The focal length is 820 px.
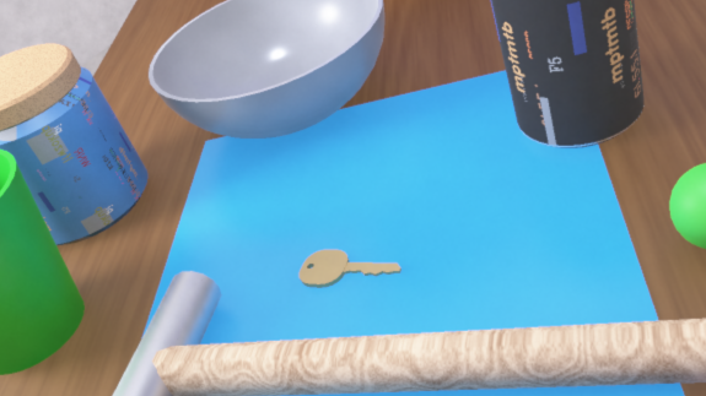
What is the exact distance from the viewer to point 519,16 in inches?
16.08

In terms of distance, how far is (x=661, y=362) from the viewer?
0.997 ft

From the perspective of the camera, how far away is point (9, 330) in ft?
1.411

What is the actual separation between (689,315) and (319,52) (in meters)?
0.359

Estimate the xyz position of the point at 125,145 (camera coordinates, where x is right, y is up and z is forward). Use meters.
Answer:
(-0.146, 0.034, 0.537)

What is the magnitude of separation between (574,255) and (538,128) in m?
0.092

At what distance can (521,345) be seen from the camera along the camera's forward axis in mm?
325

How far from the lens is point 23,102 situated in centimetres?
47.5

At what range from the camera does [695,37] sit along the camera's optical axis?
50.3 centimetres

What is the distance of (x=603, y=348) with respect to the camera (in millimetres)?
312

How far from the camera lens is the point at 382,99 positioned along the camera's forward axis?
21.90 inches

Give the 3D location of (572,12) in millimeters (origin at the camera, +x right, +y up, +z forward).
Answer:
(108, 92, 396)
